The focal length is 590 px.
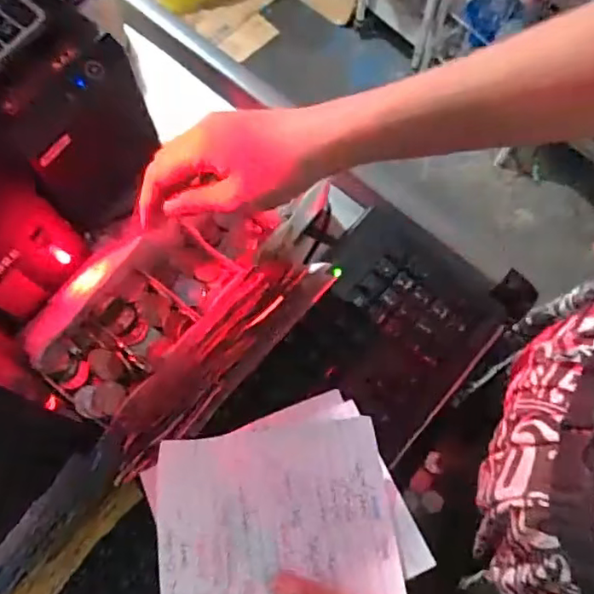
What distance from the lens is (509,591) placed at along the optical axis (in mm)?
414

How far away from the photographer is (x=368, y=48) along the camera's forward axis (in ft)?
5.986

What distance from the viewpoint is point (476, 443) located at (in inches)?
27.34

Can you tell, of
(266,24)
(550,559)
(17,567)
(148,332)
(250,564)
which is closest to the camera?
(250,564)

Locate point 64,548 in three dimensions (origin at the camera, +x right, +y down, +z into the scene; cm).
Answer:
(-16.8, 18.2, 41.5)

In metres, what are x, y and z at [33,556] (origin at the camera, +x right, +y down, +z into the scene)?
(-0.186, 0.183, 0.406)

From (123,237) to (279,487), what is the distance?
0.317 metres

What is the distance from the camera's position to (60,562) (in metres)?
0.413

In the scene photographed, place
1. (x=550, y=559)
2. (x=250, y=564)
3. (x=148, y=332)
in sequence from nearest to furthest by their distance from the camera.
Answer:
1. (x=250, y=564)
2. (x=550, y=559)
3. (x=148, y=332)

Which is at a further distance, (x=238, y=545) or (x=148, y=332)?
(x=148, y=332)

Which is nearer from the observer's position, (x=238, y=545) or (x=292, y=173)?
(x=238, y=545)

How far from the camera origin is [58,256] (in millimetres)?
507

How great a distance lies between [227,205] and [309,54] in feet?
5.334

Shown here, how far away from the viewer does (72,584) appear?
41.8cm

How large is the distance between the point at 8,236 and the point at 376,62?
1.576 meters

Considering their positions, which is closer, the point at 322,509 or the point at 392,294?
the point at 322,509

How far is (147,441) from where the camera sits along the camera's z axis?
431 mm

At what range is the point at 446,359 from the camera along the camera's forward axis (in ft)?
1.605

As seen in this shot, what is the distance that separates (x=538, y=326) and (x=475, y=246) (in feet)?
3.416

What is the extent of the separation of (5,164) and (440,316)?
1.218ft

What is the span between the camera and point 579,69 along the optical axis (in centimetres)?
34.5

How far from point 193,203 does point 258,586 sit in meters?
0.245

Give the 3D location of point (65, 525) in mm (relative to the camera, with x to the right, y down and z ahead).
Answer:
(-167, 165, 415)
